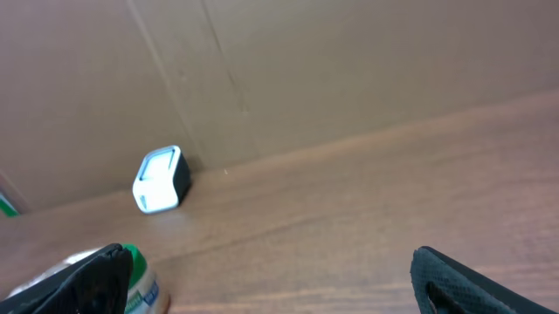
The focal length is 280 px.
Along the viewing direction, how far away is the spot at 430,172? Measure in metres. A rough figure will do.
around 0.41 metres
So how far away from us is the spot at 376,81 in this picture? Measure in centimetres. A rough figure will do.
around 55 centimetres
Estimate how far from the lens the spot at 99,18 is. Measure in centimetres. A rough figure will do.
around 56 centimetres
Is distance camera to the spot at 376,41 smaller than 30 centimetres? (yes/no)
no
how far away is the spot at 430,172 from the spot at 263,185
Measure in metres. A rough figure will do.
around 0.28 metres
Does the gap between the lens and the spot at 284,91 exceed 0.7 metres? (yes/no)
no
